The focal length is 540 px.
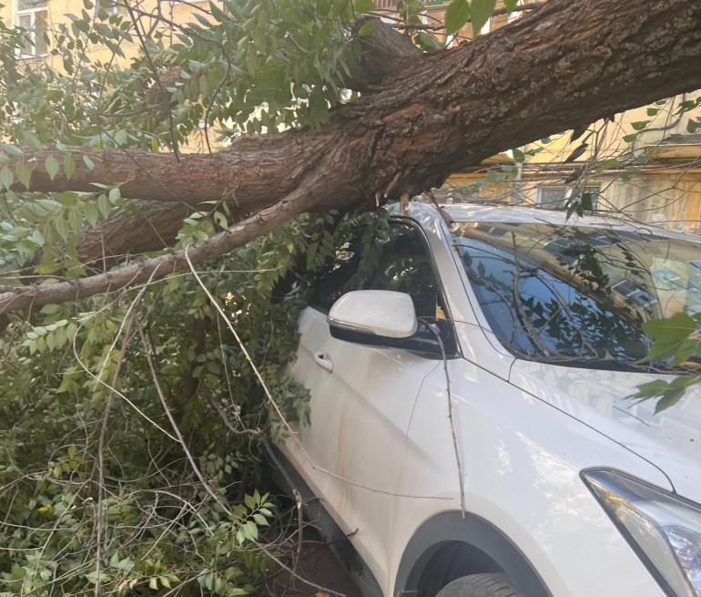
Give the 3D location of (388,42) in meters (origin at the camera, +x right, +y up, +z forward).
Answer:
(0.18, 1.21, 2.54)

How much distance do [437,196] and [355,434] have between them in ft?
10.1

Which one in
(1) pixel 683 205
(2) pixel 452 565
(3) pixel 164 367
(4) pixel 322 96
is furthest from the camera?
(1) pixel 683 205

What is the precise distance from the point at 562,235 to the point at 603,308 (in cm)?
49

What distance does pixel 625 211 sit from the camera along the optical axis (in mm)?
2992

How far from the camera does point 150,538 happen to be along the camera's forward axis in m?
2.28

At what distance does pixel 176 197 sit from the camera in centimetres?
231

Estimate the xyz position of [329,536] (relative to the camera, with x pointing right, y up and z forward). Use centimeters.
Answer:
(-10, -106, 240)

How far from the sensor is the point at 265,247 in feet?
8.94

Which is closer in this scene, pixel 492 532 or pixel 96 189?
pixel 492 532

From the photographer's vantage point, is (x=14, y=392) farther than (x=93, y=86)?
No

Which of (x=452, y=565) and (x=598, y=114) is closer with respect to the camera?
(x=452, y=565)

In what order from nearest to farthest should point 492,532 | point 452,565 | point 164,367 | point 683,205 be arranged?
point 492,532
point 452,565
point 164,367
point 683,205

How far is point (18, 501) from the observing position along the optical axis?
2375mm

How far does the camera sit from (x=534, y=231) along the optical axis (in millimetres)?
2369

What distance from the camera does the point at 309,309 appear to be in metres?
3.04

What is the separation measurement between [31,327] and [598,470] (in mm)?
2124

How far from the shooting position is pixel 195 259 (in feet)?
6.66

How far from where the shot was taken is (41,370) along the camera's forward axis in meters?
2.75

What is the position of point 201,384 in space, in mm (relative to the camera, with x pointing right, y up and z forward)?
(-764, -439, 2766)

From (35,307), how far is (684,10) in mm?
2531

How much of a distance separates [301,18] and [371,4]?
0.30 meters

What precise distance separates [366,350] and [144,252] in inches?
48.4
